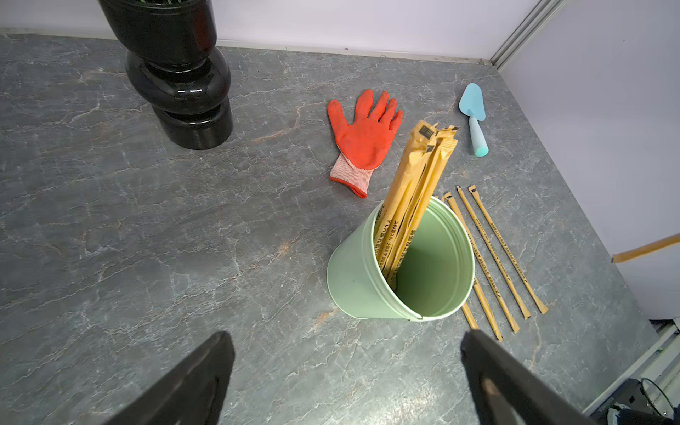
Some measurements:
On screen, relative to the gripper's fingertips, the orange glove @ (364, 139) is higher.
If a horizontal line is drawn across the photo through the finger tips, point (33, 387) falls below it.
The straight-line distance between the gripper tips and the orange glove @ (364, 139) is 37.3 cm.
